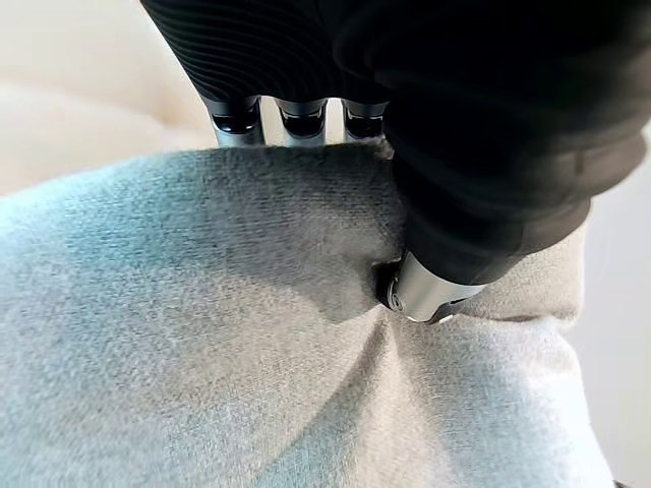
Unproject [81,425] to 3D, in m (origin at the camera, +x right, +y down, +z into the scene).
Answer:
(-0.074, 0.048, 0.093)

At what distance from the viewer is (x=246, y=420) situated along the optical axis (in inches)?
3.42

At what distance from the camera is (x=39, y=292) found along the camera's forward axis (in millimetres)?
94

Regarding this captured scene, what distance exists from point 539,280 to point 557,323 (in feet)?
0.06

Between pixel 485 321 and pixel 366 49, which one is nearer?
pixel 366 49

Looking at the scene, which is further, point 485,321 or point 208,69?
point 485,321

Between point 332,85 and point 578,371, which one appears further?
point 578,371

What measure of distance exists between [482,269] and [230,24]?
0.243 feet

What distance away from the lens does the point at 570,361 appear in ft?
0.35

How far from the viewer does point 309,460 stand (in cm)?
9.2

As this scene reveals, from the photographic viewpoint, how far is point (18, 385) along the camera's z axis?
9.3cm

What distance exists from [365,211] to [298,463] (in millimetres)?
73

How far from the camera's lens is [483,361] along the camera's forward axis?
10.1 cm

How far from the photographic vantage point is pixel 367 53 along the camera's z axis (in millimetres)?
54

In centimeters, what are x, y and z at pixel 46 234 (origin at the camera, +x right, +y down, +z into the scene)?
(-8.4, -0.8, 9.2)

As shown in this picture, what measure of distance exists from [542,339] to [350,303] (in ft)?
0.22

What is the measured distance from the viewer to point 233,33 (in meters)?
0.07
